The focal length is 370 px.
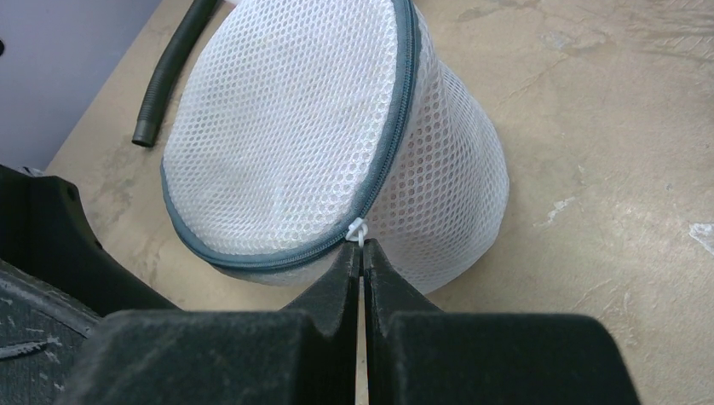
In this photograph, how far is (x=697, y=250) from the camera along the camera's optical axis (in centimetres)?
19.2

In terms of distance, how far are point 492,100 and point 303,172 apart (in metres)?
0.188

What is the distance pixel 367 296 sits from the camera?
0.088 m

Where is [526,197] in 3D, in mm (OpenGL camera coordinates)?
(112, 3, -242)

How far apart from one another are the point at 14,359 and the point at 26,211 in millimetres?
118

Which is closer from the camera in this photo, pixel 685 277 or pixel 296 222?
pixel 296 222

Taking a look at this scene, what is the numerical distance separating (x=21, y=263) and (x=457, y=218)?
0.204 meters

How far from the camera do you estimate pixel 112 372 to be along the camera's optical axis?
3.1 centimetres

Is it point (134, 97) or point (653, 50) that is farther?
point (134, 97)

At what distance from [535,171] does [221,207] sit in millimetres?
197

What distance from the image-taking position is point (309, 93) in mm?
165

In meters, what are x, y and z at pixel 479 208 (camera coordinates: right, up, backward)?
(0.064, -0.003, -0.192)

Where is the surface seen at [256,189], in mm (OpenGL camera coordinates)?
(-45, 6, -166)

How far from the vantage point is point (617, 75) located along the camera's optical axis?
24.4cm

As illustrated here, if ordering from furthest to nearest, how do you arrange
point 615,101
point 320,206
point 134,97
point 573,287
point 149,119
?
point 134,97 > point 149,119 > point 615,101 > point 573,287 > point 320,206

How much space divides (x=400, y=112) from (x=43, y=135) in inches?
27.19

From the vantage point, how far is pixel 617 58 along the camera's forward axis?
0.248 m

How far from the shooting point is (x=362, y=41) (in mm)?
156

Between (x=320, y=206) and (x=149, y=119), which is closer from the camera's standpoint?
(x=320, y=206)

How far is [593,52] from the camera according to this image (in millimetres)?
256

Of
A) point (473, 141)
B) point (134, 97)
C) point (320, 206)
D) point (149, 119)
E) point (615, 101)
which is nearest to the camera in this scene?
point (320, 206)

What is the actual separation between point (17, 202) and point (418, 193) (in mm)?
186

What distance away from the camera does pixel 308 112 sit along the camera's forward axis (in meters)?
0.163
